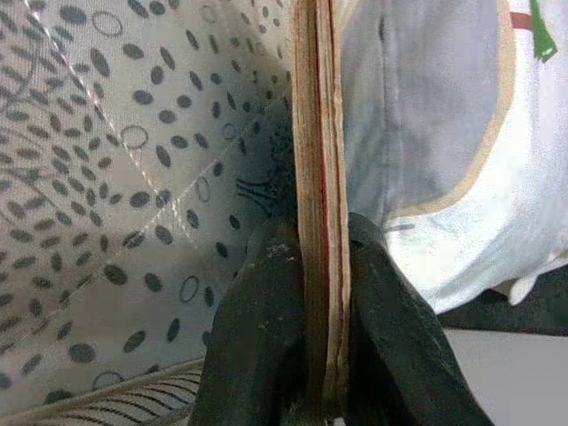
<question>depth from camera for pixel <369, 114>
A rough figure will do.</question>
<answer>9 inches.</answer>
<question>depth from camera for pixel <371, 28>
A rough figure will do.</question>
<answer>9 inches.</answer>
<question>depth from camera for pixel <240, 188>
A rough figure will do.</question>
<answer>5 inches.</answer>
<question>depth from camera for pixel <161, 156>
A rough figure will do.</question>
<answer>4 inches.</answer>
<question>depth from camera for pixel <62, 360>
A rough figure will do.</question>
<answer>3 inches.</answer>
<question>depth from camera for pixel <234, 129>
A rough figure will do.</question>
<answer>5 inches.</answer>
